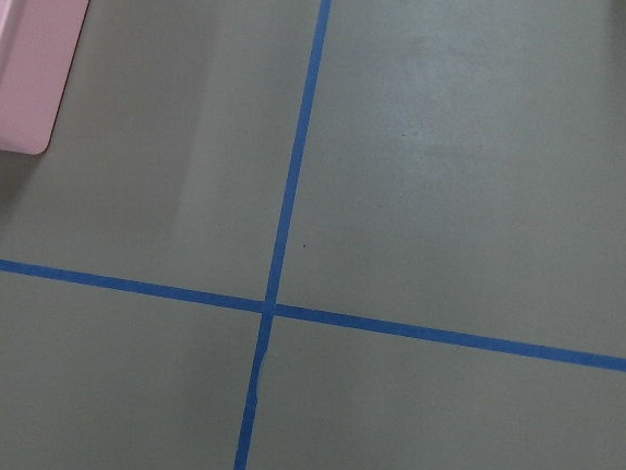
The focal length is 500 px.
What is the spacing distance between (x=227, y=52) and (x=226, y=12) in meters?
0.043

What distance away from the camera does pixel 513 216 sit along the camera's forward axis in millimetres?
423

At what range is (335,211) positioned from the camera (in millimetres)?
435

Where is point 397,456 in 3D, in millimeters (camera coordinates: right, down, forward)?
(66, 173, 393)

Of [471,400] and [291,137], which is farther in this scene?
[291,137]

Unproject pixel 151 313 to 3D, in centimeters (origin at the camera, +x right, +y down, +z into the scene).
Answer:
(-13.9, 6.7, 43.0)

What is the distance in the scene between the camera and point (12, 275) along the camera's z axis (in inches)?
17.56

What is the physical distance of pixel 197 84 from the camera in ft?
1.539

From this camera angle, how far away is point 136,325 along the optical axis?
1.406ft

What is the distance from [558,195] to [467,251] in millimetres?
90

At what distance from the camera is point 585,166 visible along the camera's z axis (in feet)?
1.400

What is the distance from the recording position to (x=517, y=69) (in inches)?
17.64

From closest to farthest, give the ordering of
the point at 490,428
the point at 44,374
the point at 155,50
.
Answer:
the point at 490,428
the point at 44,374
the point at 155,50

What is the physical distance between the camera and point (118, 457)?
1.338 feet

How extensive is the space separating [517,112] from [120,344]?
1.295ft

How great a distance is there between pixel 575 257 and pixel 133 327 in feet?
1.219

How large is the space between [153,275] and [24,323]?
121 mm

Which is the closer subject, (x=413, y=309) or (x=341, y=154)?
(x=413, y=309)

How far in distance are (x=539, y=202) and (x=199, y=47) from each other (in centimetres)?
33.6

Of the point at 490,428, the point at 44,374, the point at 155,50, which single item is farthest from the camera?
the point at 155,50

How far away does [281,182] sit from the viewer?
44.4cm

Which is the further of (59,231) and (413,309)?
(59,231)

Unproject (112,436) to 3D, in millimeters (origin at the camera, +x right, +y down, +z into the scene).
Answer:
(-165, 167, 412)
